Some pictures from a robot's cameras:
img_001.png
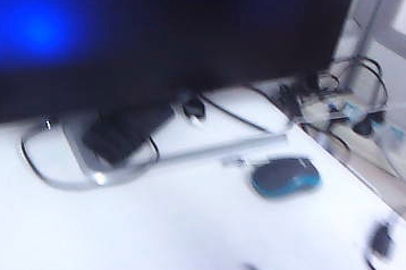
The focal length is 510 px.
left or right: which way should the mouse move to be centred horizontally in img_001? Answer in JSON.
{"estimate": "left"}
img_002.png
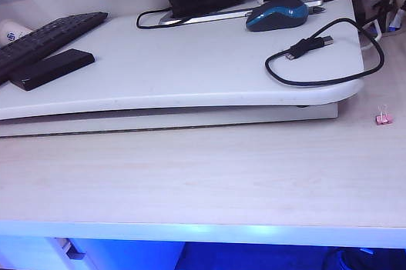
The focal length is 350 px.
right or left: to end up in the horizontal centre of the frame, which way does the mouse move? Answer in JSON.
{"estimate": "left"}
